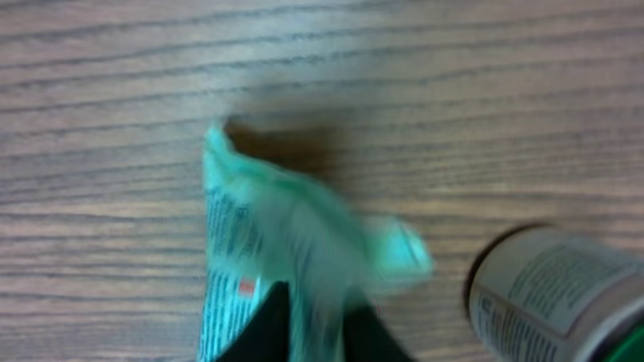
- how far to the round container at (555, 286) from the fingertips
Report lengths in inches. Round it. Digits only.
= 3
